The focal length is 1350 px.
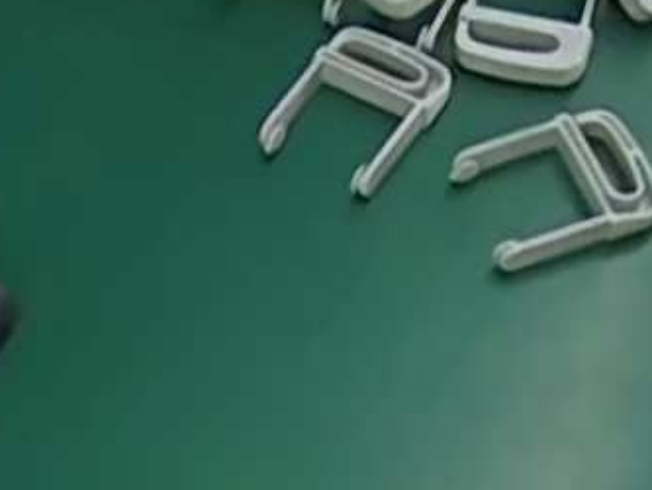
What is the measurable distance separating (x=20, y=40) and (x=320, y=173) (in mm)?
114

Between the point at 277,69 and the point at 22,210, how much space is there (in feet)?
0.28

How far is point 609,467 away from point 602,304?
0.155 ft

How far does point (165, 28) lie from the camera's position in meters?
0.42

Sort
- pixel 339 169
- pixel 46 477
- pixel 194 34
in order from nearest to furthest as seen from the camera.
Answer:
pixel 46 477 < pixel 339 169 < pixel 194 34

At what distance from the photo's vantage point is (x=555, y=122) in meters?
0.38

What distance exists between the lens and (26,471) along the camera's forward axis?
1.064 ft

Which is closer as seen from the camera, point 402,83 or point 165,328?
point 165,328

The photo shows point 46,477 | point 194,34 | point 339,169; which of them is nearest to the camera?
point 46,477

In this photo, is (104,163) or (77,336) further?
(104,163)

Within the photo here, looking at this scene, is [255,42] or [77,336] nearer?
[77,336]

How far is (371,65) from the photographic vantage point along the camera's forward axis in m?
0.40

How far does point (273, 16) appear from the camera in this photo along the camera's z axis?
1.378 feet

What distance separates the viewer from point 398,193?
0.38m

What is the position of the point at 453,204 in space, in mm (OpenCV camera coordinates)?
(36, -11, 376)

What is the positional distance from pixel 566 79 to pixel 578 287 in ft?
0.21

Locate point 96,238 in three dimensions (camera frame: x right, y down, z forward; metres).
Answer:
(-0.063, -0.002, 0.372)

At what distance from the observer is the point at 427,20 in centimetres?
40.4

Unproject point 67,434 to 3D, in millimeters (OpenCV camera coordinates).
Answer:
(-63, 46, 327)

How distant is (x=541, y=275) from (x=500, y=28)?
0.255 ft

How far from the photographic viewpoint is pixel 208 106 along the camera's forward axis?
40.4 centimetres

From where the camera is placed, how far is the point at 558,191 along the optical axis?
37.9 cm
